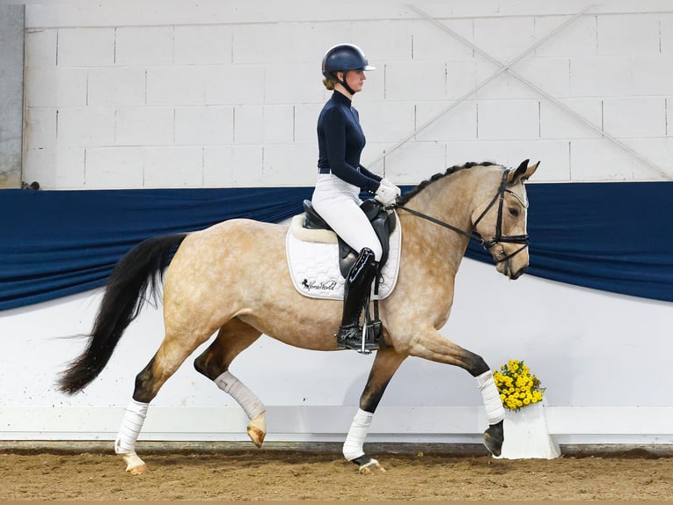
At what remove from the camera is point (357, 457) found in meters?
10.0

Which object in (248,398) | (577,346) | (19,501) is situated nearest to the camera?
(19,501)

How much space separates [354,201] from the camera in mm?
9805

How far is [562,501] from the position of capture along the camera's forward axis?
7.70 metres

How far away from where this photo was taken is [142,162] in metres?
13.5

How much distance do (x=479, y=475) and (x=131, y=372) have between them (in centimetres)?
409

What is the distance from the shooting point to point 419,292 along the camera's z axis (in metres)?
9.54

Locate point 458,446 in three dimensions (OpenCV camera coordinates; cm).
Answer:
(89, 141, 1205)

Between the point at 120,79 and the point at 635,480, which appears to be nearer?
the point at 635,480

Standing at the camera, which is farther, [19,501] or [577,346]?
[577,346]

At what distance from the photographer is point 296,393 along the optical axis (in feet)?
41.5

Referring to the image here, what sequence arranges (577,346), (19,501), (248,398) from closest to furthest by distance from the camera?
(19,501), (248,398), (577,346)

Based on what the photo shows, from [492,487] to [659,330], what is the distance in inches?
158

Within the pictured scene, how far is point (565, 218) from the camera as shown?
12.4 m

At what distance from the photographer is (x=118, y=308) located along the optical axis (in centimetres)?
1044

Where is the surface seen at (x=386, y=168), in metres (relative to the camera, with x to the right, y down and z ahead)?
(0.40, -0.67, 13.13)

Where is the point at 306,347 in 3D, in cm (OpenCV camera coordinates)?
(-18, 58, 1010)

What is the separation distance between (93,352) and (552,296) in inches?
150

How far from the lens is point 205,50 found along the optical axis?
44.2ft

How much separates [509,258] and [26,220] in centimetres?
495

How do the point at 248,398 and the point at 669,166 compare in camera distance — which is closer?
the point at 248,398

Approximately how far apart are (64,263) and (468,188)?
4.24m

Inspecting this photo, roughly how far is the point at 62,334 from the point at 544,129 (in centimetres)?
413
